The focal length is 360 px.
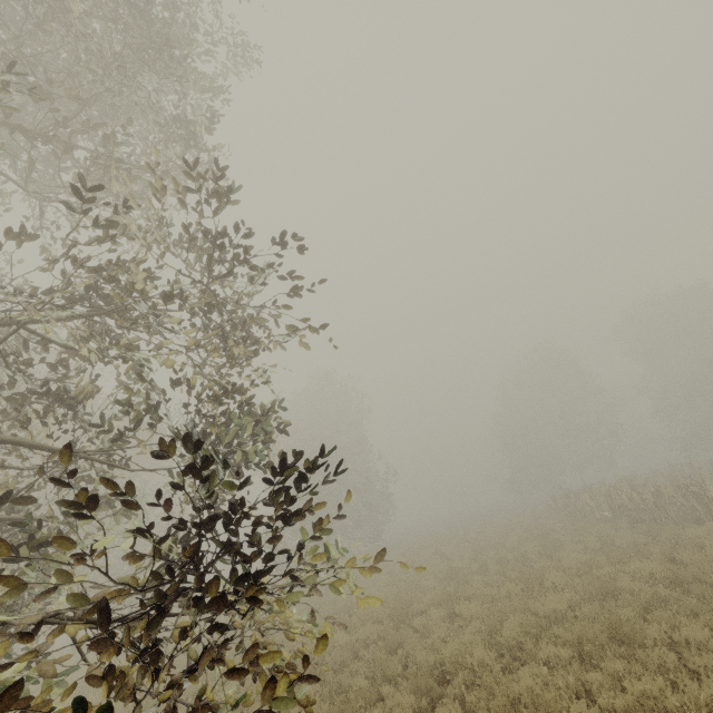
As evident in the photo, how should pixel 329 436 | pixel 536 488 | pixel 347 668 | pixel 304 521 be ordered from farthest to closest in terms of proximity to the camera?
1. pixel 536 488
2. pixel 329 436
3. pixel 304 521
4. pixel 347 668

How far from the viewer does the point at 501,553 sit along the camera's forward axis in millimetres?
15602

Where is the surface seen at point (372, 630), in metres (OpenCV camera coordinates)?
(0.46, 7.79, 10.16)

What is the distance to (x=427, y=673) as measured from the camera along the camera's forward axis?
7105 mm

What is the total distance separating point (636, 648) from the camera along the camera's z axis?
5.71 m

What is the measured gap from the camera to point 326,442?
30938 millimetres

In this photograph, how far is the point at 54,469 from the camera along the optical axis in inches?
225

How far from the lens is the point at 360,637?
988 centimetres

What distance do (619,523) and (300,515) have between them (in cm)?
1880

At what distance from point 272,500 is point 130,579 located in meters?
1.23

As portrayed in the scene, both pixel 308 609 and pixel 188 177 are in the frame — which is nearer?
pixel 188 177

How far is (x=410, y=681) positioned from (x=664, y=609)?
5415 millimetres

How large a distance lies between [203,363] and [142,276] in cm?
192

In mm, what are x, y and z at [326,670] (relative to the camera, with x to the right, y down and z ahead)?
(-293, 3115, 3541)

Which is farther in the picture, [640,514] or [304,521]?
[304,521]

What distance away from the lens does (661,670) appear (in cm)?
548

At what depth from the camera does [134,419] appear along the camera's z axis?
4.55 meters

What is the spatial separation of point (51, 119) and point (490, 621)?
15.4m

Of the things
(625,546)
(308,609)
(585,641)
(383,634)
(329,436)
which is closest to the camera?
(585,641)

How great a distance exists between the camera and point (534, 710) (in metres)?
4.94

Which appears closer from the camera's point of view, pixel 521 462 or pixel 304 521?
pixel 304 521
